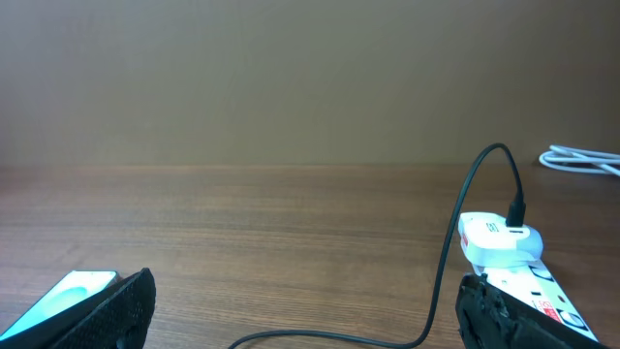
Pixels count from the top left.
Seen from the camera, the point at <383, 223> lies at a depth of 0.44 metres.
The camera sees the point at <502, 79> at a depth of 0.52 metres.
The distance between the lens and the point at <511, 48> is 0.50 metres.
